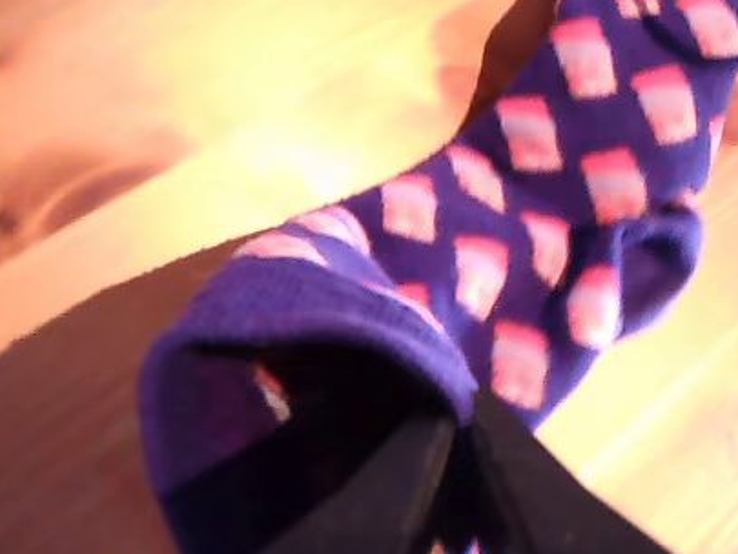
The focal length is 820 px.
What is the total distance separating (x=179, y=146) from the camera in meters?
0.224

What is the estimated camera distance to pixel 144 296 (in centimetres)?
22.0

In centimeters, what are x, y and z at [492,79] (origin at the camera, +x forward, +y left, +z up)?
(25.5, -3.9, 6.3)

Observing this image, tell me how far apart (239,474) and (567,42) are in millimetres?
163

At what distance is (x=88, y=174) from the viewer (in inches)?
8.54

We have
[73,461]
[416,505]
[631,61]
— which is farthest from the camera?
[631,61]

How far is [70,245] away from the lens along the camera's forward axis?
21.5 centimetres

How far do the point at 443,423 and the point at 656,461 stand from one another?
0.574 ft

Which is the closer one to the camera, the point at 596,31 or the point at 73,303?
the point at 73,303

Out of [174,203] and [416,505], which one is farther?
[174,203]

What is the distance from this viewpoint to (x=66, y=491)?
21.2cm

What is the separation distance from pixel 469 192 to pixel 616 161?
0.044 m

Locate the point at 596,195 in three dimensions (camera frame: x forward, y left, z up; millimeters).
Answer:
(232, -65, 23)

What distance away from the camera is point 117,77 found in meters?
0.220

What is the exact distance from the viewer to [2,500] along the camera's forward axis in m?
0.207

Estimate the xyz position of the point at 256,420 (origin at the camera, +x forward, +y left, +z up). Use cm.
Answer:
(14.1, 1.9, -2.4)

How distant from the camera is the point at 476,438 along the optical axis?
0.113 meters

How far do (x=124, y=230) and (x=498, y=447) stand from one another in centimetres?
14.1

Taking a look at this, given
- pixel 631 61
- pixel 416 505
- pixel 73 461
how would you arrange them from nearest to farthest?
pixel 416 505
pixel 73 461
pixel 631 61

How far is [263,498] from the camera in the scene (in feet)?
0.460

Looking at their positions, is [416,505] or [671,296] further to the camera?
[671,296]

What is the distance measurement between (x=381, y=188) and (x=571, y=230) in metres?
0.056

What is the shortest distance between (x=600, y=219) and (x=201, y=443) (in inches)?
5.47
